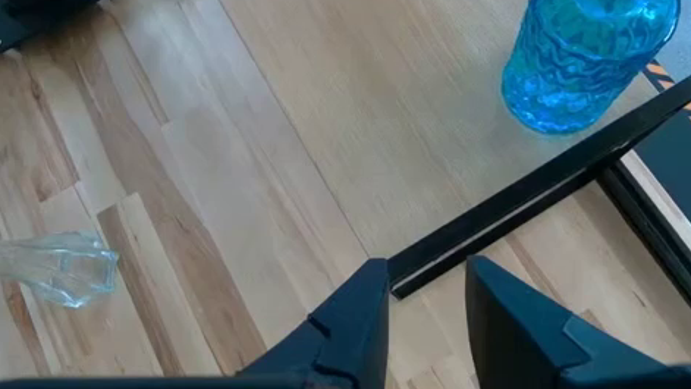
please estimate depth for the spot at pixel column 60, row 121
0.495 m
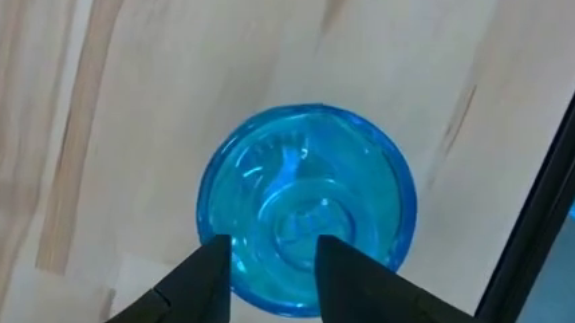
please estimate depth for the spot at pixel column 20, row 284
0.212 m
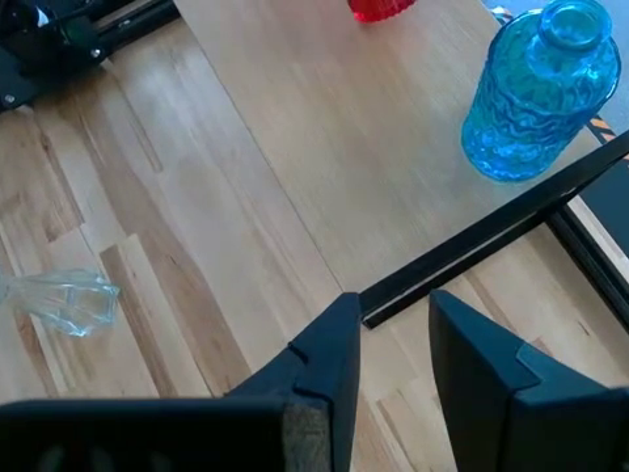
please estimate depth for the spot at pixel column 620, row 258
0.372 m
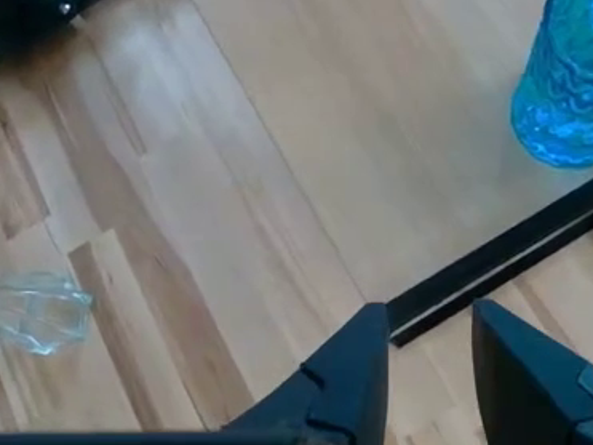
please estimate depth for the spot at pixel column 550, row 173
0.262 m
